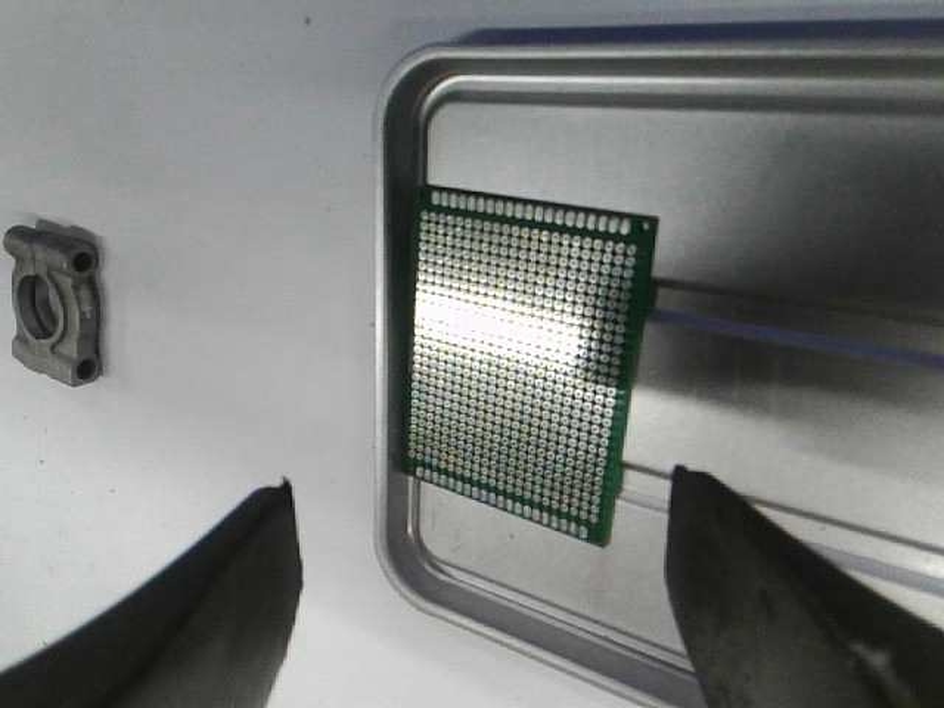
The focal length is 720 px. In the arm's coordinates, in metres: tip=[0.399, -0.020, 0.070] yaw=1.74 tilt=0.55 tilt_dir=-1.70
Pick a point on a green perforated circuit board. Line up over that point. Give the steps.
Green perforated circuit board: pixel (536, 291)
Spot straight below the gripper: (615, 426)
Error right in the picture ~ -0.019 m
Error up in the picture ~ 0.031 m
Picture right, in the arm's axes = (cos(yaw), sin(yaw)) = (cos(1.74), sin(1.74)) = (-0.168, 0.986)
Picture up, in the arm's axes = (-sin(yaw), cos(yaw)) = (-0.986, -0.168)
Move = error right * picture right + error up * picture up = -0.019 * (-0.168, 0.986) + 0.031 * (-0.986, -0.168) = (-0.027, -0.024) m
New position = tip + move = (0.399, -0.020) + (-0.027, -0.024) = (0.372, -0.044) m
Distance to move = sqrt((-0.027)**2 + (-0.024)**2) = 0.036 m
Lined up before the move (within 0.02 m)? 0.036 >= 0.02, so no
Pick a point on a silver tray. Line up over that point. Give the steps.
Silver tray: pixel (785, 162)
Spot straight below the gripper: (615, 426)
Error right in the picture ~ 0.033 m
Error up in the picture ~ 0.057 m
Picture right, in the arm's axes = (cos(yaw), sin(yaw)) = (cos(1.74), sin(1.74)) = (-0.168, 0.986)
Picture up, in the arm's axes = (-sin(yaw), cos(yaw)) = (-0.986, -0.168)
Move = error right * picture right + error up * picture up = 0.033 * (-0.168, 0.986) + 0.057 * (-0.986, -0.168) = (-0.062, 0.023) m
New position = tip + move = (0.399, -0.020) + (-0.062, 0.023) = (0.337, 0.003) m
Distance to move = sqrt((-0.062)**2 + 0.023**2) = 0.066 m
Lined up before the move (within 0.02 m)? 0.066 >= 0.02, so no
